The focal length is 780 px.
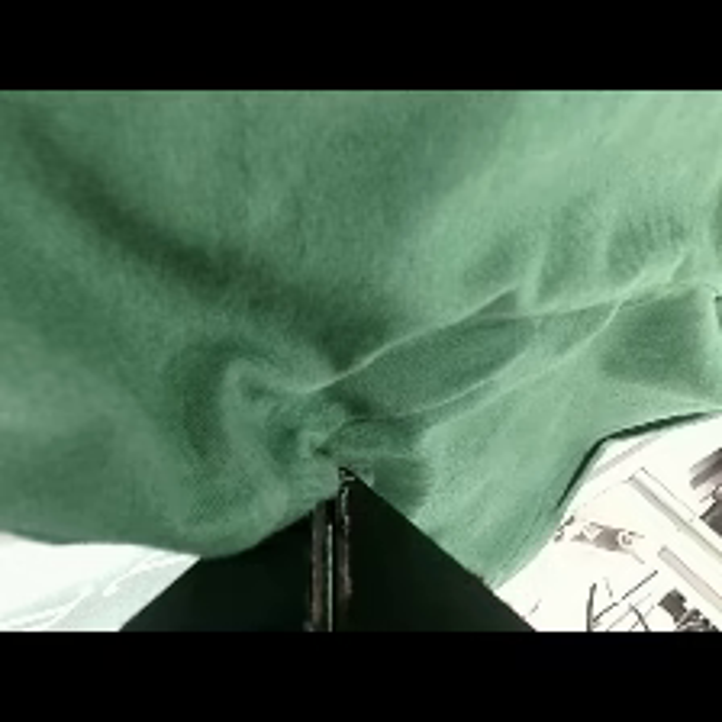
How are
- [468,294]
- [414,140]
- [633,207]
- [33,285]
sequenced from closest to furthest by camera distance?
1. [33,285]
2. [414,140]
3. [468,294]
4. [633,207]

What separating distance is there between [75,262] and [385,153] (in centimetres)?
4.1

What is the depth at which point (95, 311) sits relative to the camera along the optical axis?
8.6 cm

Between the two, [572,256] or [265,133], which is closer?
[265,133]

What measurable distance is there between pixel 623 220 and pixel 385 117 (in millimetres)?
81

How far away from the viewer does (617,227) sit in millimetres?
156

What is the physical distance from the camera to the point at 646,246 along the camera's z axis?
16.3 centimetres

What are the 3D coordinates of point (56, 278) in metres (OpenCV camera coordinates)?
(-0.029, -0.010, 0.080)

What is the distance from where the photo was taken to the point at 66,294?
0.082 meters

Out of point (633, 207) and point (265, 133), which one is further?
point (633, 207)

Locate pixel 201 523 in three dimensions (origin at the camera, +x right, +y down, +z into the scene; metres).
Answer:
(-0.018, 0.020, 0.101)

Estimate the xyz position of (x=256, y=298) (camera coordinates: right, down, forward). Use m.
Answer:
(-0.011, -0.010, 0.102)

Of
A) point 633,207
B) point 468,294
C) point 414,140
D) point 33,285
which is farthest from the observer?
point 633,207

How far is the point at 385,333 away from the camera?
11.9cm

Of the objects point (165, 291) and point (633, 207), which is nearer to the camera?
point (165, 291)

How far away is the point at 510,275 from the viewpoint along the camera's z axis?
13.3cm

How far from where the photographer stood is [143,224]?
0.084 metres

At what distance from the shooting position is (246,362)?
10.8 cm

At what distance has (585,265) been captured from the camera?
151 millimetres

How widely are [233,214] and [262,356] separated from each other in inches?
0.99

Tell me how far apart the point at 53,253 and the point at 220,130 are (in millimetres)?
21

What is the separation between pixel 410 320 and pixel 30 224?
61 mm
